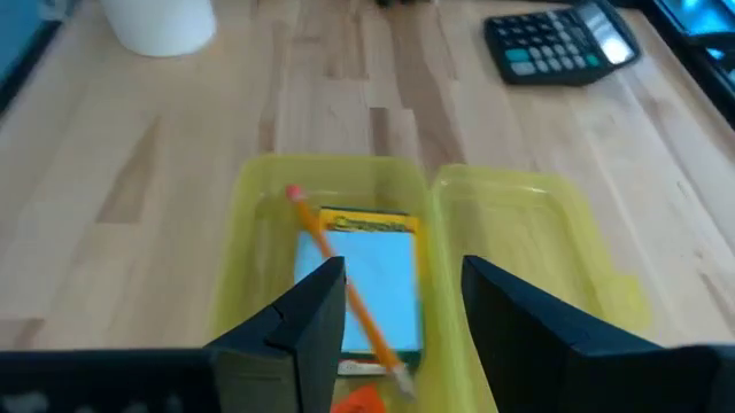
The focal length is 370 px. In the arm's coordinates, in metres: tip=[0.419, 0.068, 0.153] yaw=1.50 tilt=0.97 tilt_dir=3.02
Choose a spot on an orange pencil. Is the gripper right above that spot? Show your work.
Orange pencil: at (363, 316)
Where the gripper would land: (370, 371)
Gap right in the picture ≈ -0.006 m
Gap up in the picture ≈ 0.028 m
Picture right, in the arm's axes = (cos(yaw), sin(yaw)) = (cos(1.50), sin(1.50)) = (0.071, 0.997)
Picture up, in the arm's axes = (-sin(yaw), cos(yaw)) = (-0.997, 0.071)
Move = gap right × picture right + gap up × picture up = -0.006 × (0.071, 0.997) + 0.028 × (-0.997, 0.071) = (-0.028, -0.004) m
Goal = tip + move = (0.419, 0.068) + (-0.028, -0.004) = (0.391, 0.064) m
Length of the move = √((-0.028)² + (-0.004)²) = 0.028 m
Lined up (within 0.02 m)? 0.028 ≥ 0.02, so no
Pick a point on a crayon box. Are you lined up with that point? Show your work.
Crayon box: at (365, 221)
Where the gripper would land: (370, 371)
Gap right in the picture ≈ -0.006 m
Gap up in the picture ≈ 0.096 m
Picture right, in the arm's axes = (cos(yaw), sin(yaw)) = (cos(1.50), sin(1.50)) = (0.071, 0.997)
Picture up, in the arm's axes = (-sin(yaw), cos(yaw)) = (-0.997, 0.071)
Move = gap right × picture right + gap up × picture up = -0.006 × (0.071, 0.997) + 0.096 × (-0.997, 0.071) = (-0.096, 0.001) m
Goal = tip + move = (0.419, 0.068) + (-0.096, 0.001) = (0.323, 0.069) m
Length of the move = √((-0.096)² + 0.001²) = 0.096 m
Lined up (within 0.02 m)? 0.096 ≥ 0.02, so no
